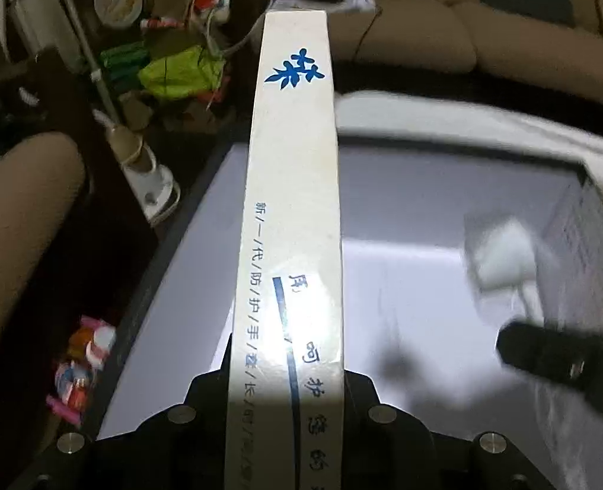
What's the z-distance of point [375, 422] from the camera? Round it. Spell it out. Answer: Seven centimetres
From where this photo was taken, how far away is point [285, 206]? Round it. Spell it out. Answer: Nine centimetres
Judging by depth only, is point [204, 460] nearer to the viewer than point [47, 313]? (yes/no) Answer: Yes
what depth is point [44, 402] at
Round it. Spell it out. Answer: Fifty-five centimetres
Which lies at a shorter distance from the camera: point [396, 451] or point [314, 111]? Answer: Point [396, 451]
